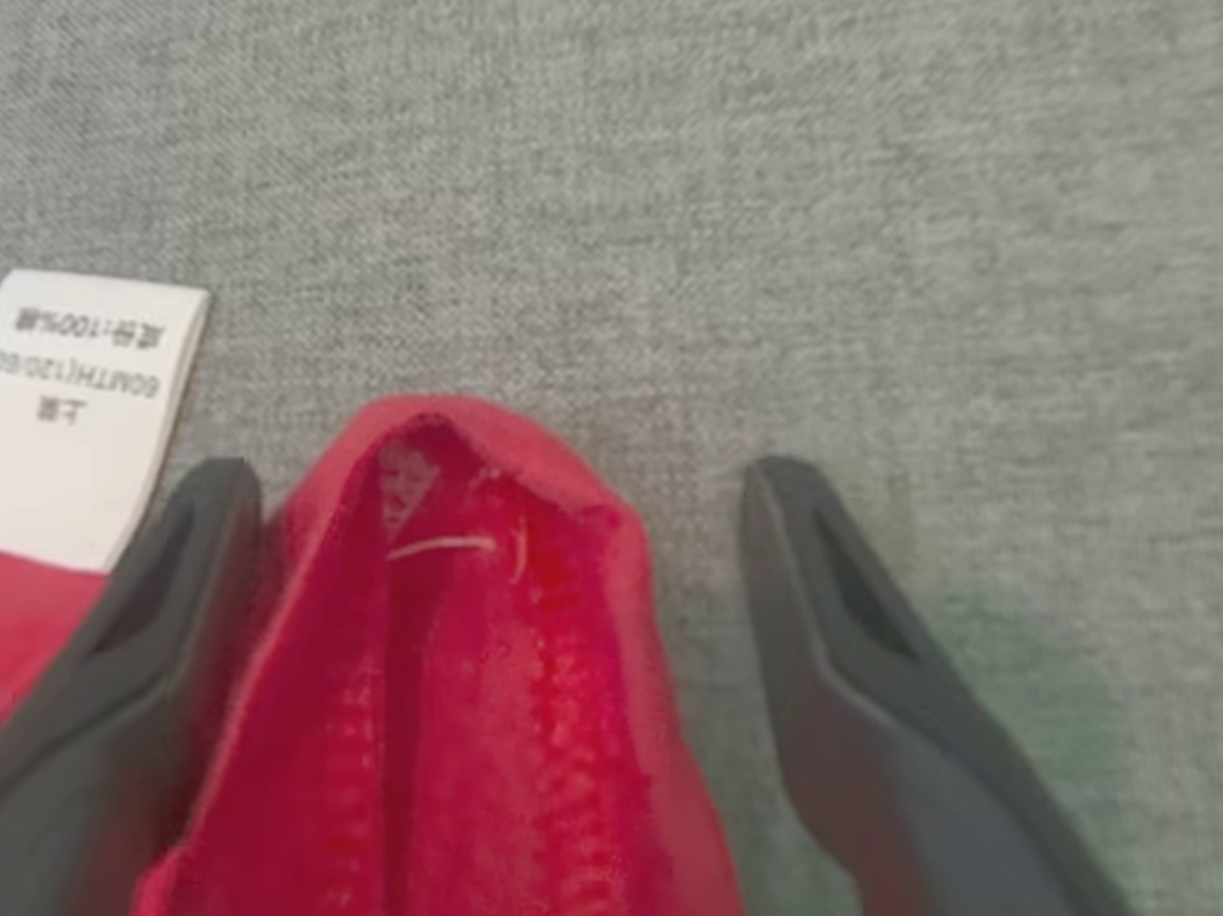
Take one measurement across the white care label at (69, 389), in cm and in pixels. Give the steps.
Physical span ≈ 3.0 cm
Endpoints: (23, 557), (102, 276)
Span in the image = sqrt((102 - 23)^2 + (557 - 276)^2) = 292 px
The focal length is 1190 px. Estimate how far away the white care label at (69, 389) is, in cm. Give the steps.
Depth = focal length * physical span / span in the image = 1190 * 3.0 / 292 = 12.2 cm
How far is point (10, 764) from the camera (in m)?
0.073
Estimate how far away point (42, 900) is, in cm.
6.5
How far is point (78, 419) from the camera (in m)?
0.121
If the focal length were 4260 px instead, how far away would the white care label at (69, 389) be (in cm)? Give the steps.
Depth = focal length * physical span / span in the image = 4260 * 3.0 / 292 = 43.8 cm
